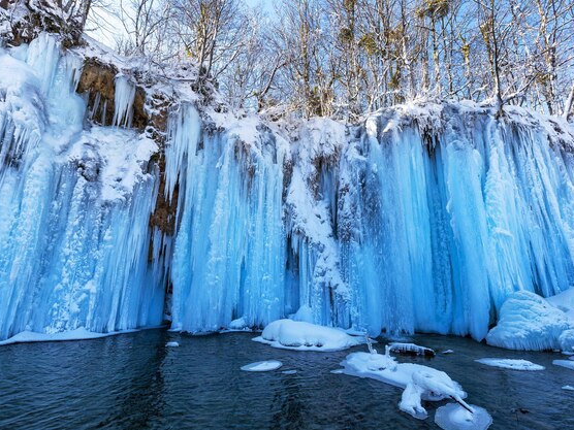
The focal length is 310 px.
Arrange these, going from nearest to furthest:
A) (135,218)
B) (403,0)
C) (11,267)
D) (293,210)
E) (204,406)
(204,406), (11,267), (135,218), (293,210), (403,0)

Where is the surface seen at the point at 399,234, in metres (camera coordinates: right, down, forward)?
(3.36, 0.59, 9.22)

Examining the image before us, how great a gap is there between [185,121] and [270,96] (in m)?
8.60

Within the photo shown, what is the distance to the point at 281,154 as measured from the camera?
35.8 ft

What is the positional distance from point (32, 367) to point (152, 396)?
244 cm

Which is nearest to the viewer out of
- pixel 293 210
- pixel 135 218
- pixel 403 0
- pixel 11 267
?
pixel 11 267

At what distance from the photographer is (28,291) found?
21.9ft

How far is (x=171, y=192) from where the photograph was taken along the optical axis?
9.37m

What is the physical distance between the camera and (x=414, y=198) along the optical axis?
31.6ft

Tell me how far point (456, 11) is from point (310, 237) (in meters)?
14.0

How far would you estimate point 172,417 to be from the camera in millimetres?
3275

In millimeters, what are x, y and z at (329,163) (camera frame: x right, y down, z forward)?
(1541, -1845, 11046)

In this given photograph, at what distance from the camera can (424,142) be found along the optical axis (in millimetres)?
10092

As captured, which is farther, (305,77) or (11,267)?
(305,77)

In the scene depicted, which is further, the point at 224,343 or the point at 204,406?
the point at 224,343

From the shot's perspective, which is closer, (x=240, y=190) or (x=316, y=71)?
(x=240, y=190)

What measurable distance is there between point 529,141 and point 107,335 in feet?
43.2

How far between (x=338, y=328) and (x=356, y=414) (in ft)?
18.6

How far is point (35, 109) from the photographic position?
7.44 meters

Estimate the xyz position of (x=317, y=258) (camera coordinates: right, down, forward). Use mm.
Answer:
(970, 1370, 9763)

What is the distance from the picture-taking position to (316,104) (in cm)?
1524

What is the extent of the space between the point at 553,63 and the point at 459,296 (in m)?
12.3

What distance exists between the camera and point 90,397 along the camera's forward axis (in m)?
3.72
